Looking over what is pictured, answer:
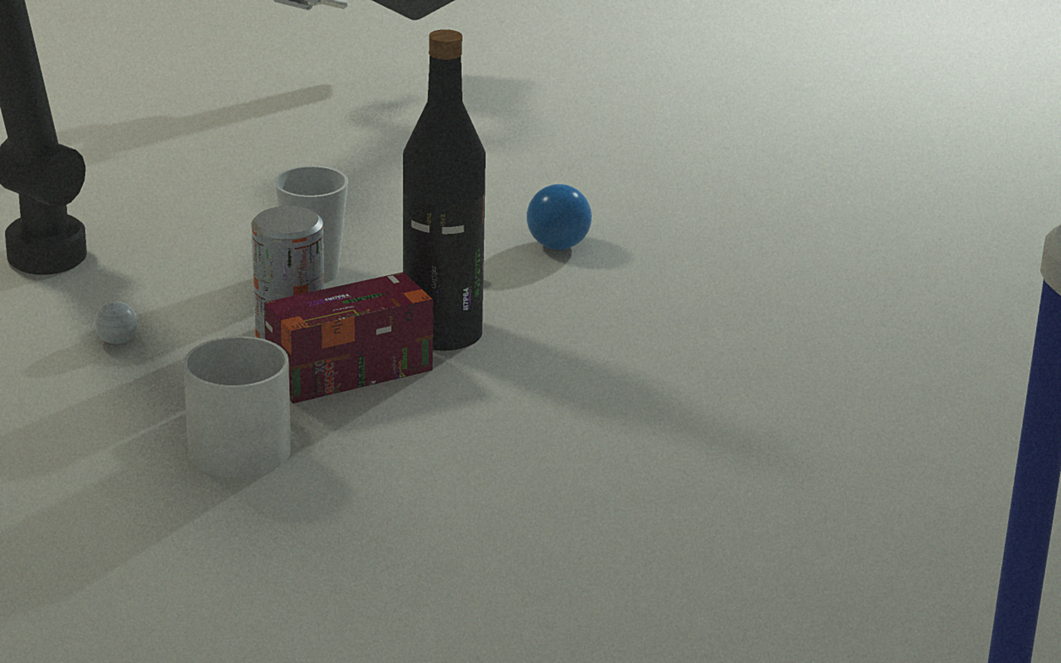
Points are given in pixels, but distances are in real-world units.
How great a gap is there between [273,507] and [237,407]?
89mm

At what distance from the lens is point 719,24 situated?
9.846ft

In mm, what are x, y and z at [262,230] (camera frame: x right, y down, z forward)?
(-245, -92, 2180)

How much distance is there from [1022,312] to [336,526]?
2.496ft

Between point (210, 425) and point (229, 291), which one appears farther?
point (229, 291)

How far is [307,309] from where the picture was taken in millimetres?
2145

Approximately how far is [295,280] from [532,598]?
0.456 meters

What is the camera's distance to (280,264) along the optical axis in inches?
86.02

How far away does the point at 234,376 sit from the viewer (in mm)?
2084

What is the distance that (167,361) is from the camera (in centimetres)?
220.7

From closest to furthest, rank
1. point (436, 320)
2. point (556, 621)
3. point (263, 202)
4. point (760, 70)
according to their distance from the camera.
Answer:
point (556, 621) → point (436, 320) → point (263, 202) → point (760, 70)

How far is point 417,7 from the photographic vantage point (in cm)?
276.5

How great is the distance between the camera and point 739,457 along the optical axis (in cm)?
208.5

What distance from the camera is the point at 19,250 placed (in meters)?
2.342

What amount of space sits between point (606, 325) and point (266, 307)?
34.1 centimetres

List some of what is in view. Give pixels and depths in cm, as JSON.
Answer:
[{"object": "mug", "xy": [237, 406], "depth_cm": 200.0}, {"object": "bottle", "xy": [446, 201], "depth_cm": 216.5}]

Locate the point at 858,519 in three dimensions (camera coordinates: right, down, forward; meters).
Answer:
(0.275, 0.158, 2.002)

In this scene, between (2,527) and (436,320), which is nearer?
(2,527)
